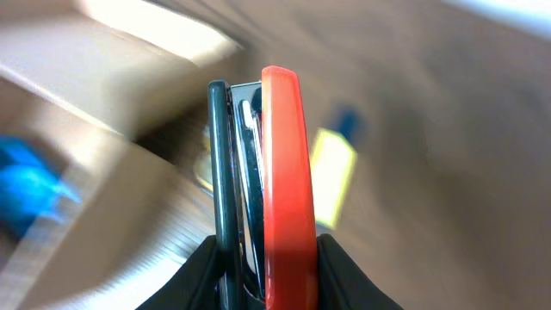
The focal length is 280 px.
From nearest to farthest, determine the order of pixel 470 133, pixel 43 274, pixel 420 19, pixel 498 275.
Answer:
pixel 43 274
pixel 498 275
pixel 470 133
pixel 420 19

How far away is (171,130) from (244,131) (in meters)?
0.238

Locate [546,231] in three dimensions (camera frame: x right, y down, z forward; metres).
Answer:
(0.244, 0.069, 0.248)

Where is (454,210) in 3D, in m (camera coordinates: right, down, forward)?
(0.168, 0.053, 0.257)

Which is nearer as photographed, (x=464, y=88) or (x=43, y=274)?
(x=43, y=274)

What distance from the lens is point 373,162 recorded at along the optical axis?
27.5 cm

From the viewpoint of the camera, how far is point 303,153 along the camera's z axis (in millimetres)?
78

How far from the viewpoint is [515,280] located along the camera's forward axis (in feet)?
0.786

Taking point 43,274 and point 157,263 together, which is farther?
point 157,263

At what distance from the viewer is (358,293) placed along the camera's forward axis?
0.197 ft

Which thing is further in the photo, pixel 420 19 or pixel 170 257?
pixel 420 19

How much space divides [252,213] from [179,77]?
9.66 inches

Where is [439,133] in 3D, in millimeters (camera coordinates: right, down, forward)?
(166, -21, 277)

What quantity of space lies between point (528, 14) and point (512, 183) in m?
0.187

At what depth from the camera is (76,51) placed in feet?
0.865

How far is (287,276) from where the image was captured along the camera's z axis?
0.070m

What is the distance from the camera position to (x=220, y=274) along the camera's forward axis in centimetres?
8.3

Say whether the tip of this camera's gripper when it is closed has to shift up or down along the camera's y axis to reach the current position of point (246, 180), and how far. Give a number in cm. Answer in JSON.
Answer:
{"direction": "up", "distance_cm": 2.7}

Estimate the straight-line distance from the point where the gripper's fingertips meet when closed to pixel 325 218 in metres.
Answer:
0.164

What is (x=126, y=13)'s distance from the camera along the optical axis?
12.07 inches

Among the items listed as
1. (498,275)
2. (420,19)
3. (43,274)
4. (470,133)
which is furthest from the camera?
(420,19)

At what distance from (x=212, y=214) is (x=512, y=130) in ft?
1.007

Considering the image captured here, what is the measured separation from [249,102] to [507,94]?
0.318 metres

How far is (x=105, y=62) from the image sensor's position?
0.261 metres

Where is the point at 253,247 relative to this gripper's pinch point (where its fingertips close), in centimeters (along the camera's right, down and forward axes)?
(-0.5, -0.8, -1.4)

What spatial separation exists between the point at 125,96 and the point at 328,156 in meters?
0.185

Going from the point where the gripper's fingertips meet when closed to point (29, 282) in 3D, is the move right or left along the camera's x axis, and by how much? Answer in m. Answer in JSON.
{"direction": "left", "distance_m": 0.171}
